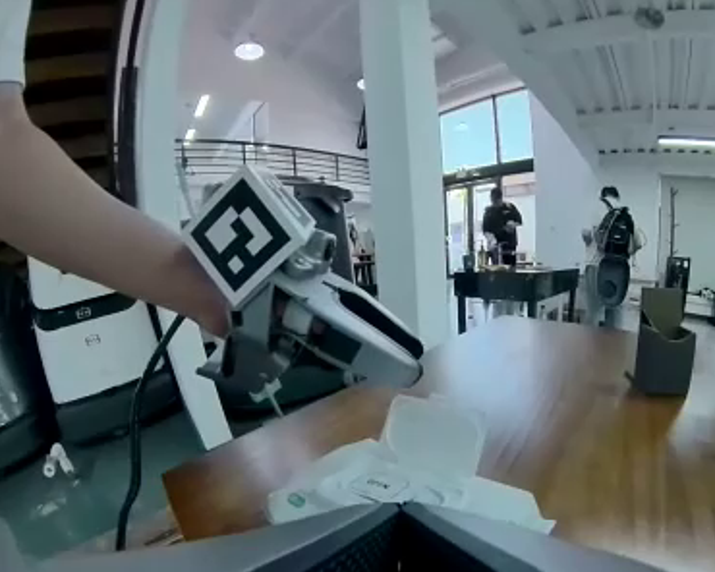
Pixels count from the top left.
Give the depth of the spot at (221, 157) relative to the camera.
5.56 m

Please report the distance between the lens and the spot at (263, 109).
5.69 m

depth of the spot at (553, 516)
0.15 m

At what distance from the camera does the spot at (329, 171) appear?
6.33 m

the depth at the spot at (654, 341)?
0.31 m

